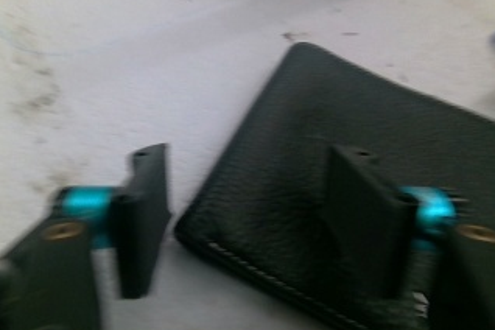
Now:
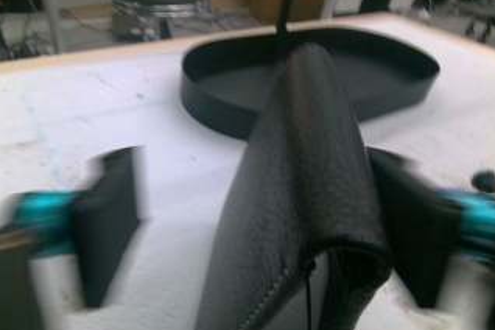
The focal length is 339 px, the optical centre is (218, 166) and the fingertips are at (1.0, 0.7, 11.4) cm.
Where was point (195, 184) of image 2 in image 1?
[196, 31]
